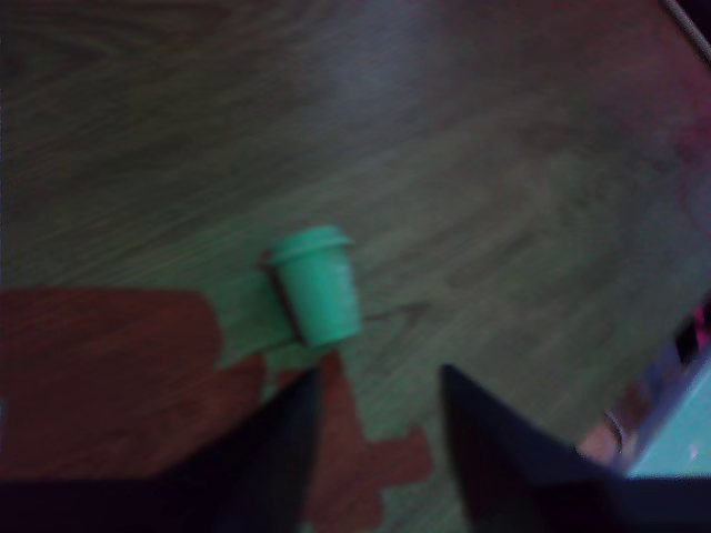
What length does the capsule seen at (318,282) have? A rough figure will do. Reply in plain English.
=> I'd guess 4 cm.
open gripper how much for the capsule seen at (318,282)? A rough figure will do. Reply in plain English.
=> Probably around 3 cm.
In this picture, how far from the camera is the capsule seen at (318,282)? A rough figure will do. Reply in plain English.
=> That's 19 cm.
